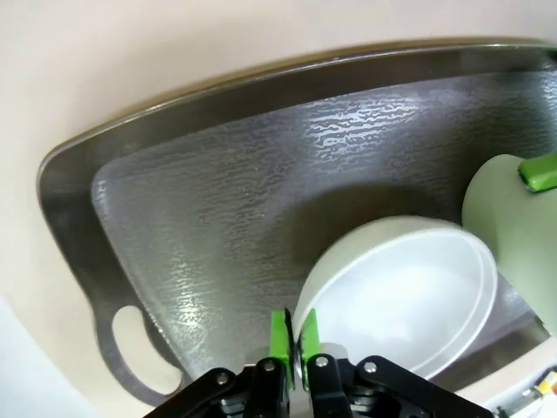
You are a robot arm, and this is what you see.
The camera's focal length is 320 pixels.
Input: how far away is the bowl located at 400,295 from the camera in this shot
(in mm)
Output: 163
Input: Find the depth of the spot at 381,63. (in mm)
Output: 137
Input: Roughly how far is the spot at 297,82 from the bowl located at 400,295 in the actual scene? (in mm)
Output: 124
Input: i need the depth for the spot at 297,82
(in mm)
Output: 134
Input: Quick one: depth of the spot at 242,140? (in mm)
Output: 143
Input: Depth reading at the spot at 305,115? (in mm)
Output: 143
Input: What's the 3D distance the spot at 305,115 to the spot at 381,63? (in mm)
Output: 48
